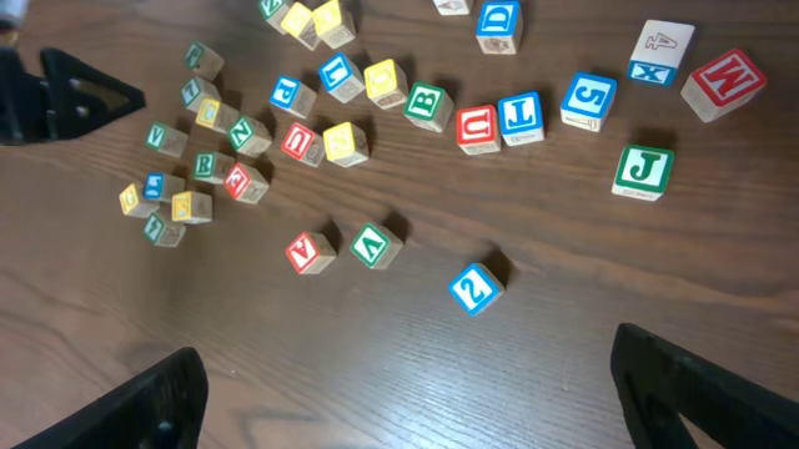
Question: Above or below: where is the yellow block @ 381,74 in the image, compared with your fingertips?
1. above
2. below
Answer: 1

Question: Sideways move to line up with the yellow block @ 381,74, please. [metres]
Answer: left by 0.015 m

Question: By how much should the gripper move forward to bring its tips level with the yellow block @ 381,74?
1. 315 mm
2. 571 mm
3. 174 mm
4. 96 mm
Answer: 1

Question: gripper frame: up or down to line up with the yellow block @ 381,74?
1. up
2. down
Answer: 1

